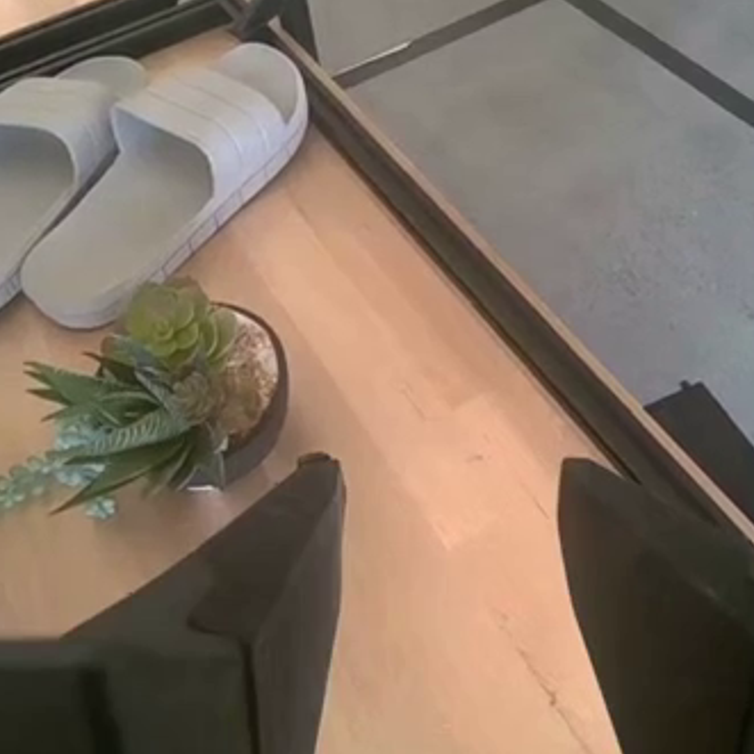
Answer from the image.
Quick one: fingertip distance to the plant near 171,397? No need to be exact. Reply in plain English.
241mm, roughly.

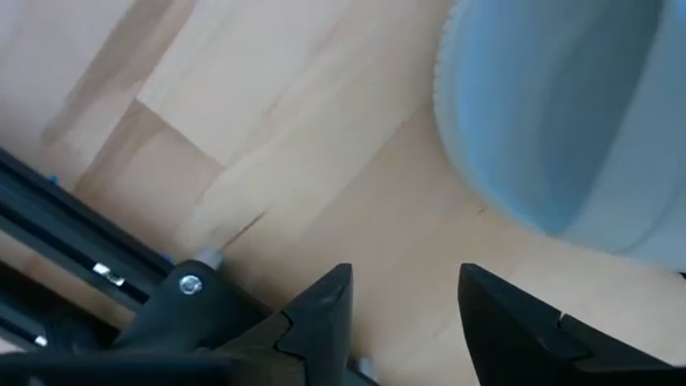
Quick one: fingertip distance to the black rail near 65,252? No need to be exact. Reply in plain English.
150mm, roughly.

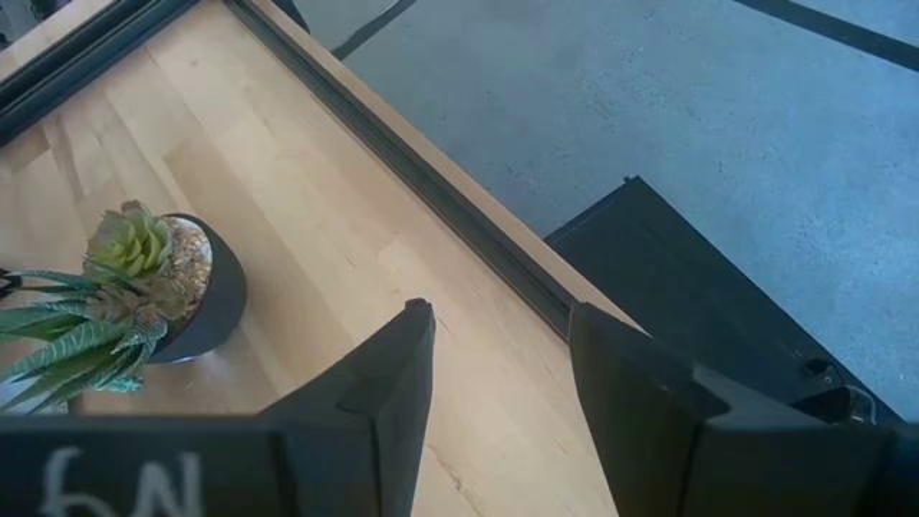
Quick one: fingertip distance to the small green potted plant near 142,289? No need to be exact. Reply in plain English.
251mm, roughly.

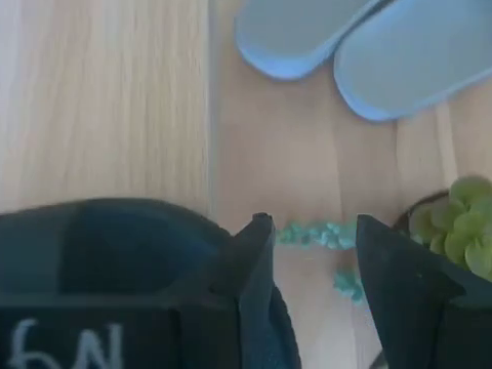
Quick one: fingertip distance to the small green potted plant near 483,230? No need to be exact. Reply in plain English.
127mm, roughly.

